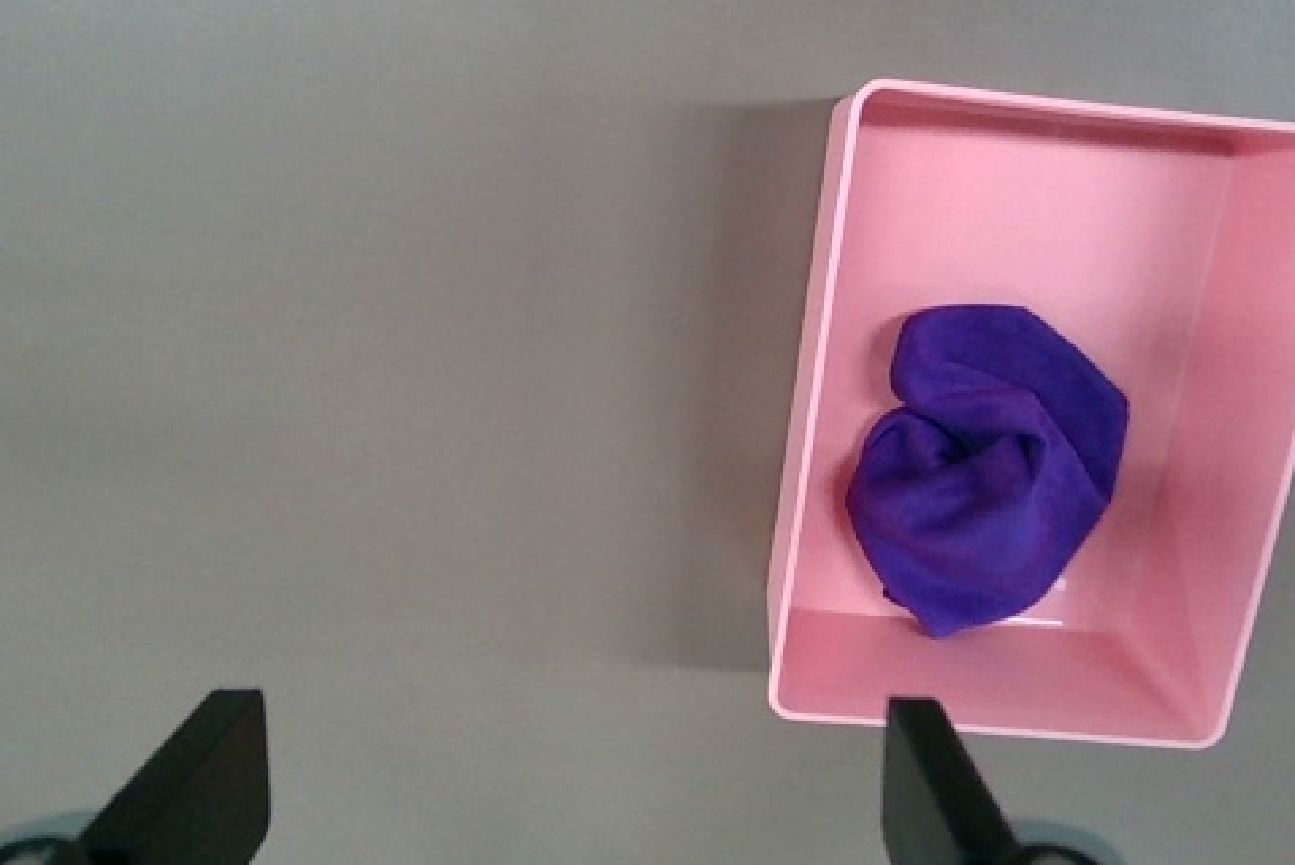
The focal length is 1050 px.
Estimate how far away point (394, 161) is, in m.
0.561
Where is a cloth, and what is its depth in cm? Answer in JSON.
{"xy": [990, 467], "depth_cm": 55.7}
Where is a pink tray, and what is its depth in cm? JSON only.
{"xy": [808, 418], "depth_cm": 49.7}
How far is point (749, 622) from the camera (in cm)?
63.5
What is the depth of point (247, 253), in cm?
57.4
